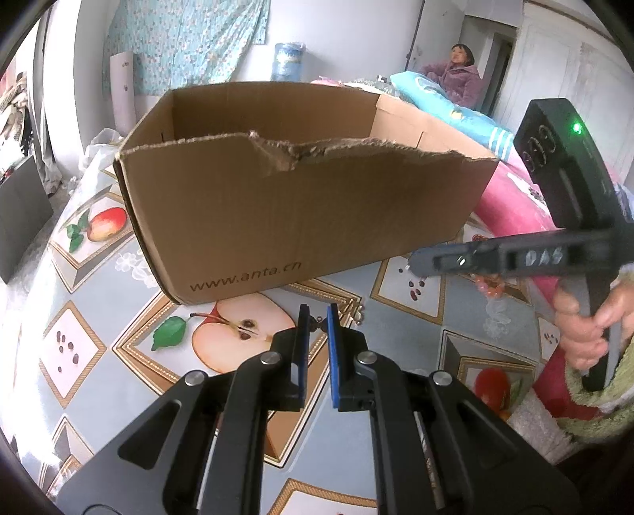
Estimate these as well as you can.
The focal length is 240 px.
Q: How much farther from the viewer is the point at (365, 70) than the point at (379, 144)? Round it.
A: 1.78 m
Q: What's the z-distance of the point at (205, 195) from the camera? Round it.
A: 0.10 m
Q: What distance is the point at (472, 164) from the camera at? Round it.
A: 0.17 m
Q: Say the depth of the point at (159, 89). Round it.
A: 1.29 m
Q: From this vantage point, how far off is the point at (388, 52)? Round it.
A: 1.79 m
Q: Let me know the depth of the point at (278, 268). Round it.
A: 0.16 m
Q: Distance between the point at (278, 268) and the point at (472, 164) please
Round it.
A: 0.18 m
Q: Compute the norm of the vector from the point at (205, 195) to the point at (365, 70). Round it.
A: 2.58 m
